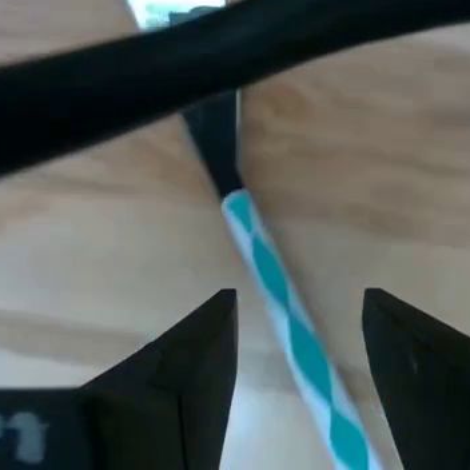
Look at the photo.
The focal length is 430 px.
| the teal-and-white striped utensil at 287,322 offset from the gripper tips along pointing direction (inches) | 0.4 |
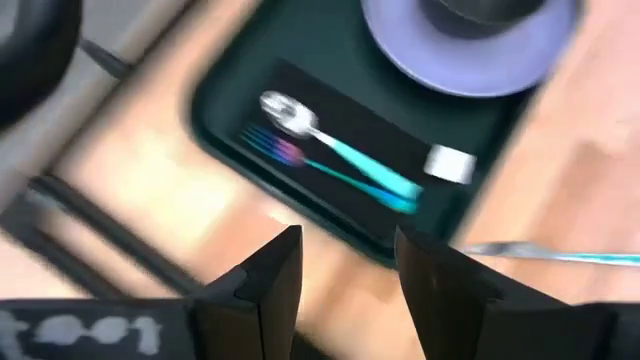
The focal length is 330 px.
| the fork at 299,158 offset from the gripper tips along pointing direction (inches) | 10.8 |
